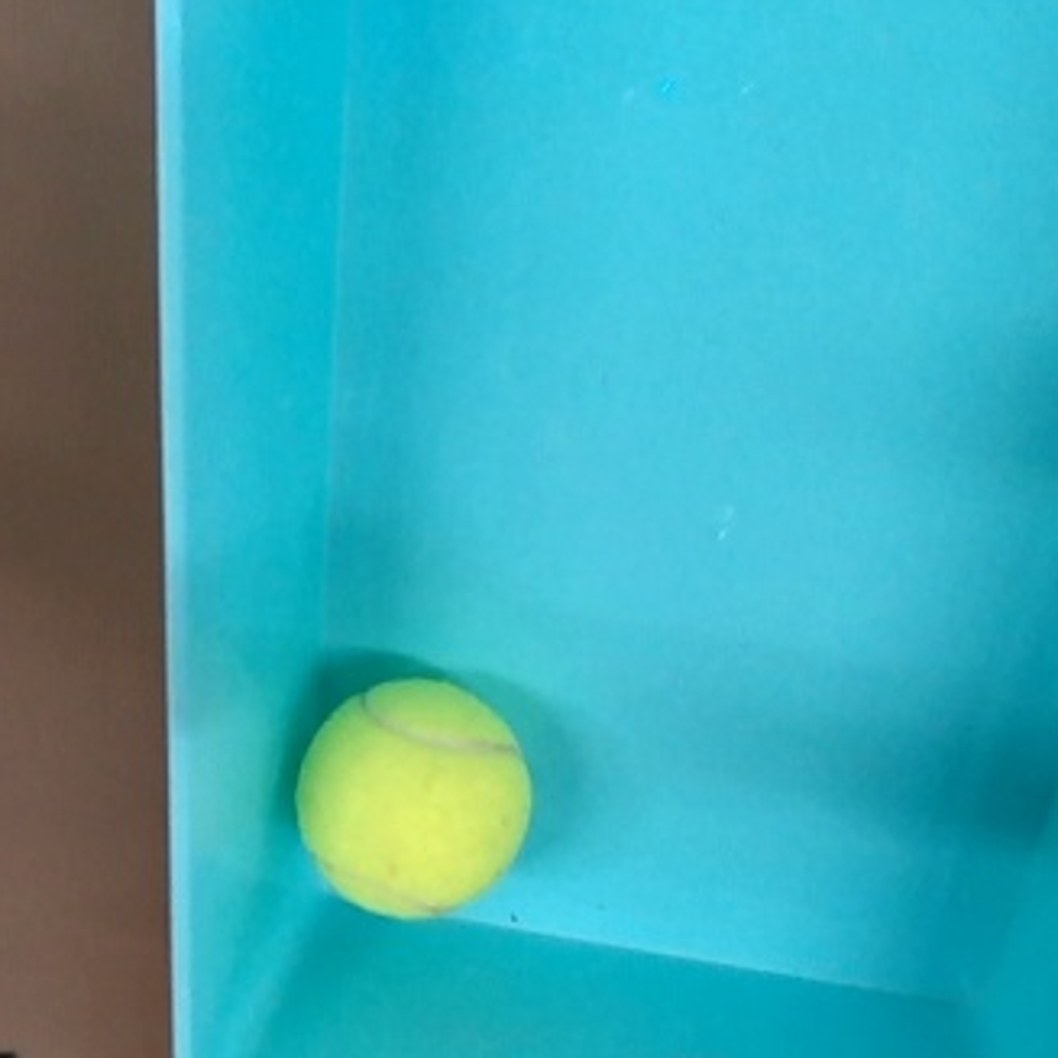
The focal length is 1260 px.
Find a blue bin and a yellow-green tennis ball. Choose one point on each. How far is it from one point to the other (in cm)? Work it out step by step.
Blue bin: pixel (833, 334), depth ≈ 30.7 cm
Yellow-green tennis ball: pixel (415, 797), depth ≈ 32.2 cm
Gap across the image ≈ 15.5 cm
Depth gap = 32.2 - 30.7 = 1.5 cm
Distance = √(gap across the image² + depth gap²) = √(15.5² + 1.5²) = 15.6 cm
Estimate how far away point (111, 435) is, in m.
0.353
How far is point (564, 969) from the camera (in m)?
0.387
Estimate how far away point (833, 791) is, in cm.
36.3
